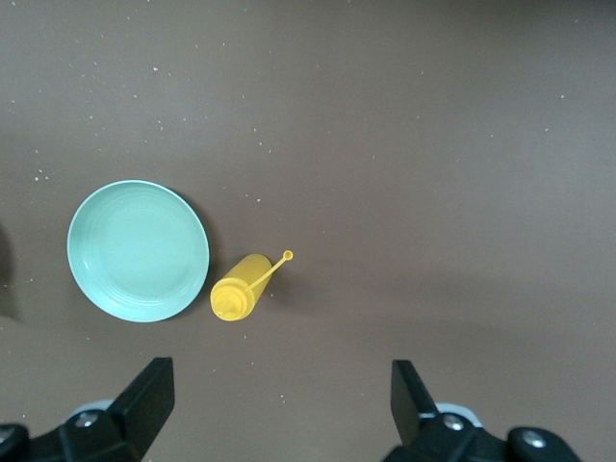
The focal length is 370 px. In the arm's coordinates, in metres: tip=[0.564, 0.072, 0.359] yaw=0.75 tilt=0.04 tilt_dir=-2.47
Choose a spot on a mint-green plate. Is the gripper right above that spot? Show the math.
Mint-green plate: pixel (138, 250)
Where the gripper would land: (310, 246)
Offset right in the image ~ -0.245 m
Offset up in the image ~ -0.005 m
Image right, in the arm's axes = (cos(yaw), sin(yaw)) = (cos(0.75), sin(0.75)) = (0.732, 0.682)
Image up, in the arm's axes = (-sin(yaw), cos(yaw)) = (-0.682, 0.732)
Move = offset right * image right + offset up * image up = -0.245 * (0.732, 0.682) + (-0.005) * (-0.682, 0.732) = (-0.176, -0.171) m
Goal = tip + move = (0.564, 0.072) + (-0.176, -0.171) = (0.388, -0.099) m
Distance to move = sqrt((-0.176)**2 + (-0.171)**2) = 0.245 m
Lined up (within 0.02 m)? 0.245 >= 0.02, so no
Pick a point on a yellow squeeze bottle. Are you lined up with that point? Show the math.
Yellow squeeze bottle: pixel (234, 295)
Where the gripper would land: (310, 246)
Offset right in the image ~ -0.073 m
Offset up in the image ~ -0.029 m
Image right, in the arm's axes = (cos(yaw), sin(yaw)) = (cos(0.75), sin(0.75)) = (0.732, 0.682)
Image up, in the arm's axes = (-sin(yaw), cos(yaw)) = (-0.682, 0.732)
Move = offset right * image right + offset up * image up = -0.073 * (0.732, 0.682) + (-0.029) * (-0.682, 0.732) = (-0.034, -0.071) m
Goal = tip + move = (0.564, 0.072) + (-0.034, -0.071) = (0.530, 0.001) m
Distance to move = sqrt((-0.034)**2 + (-0.071)**2) = 0.079 m
Lined up (within 0.02 m)? 0.079 >= 0.02, so no
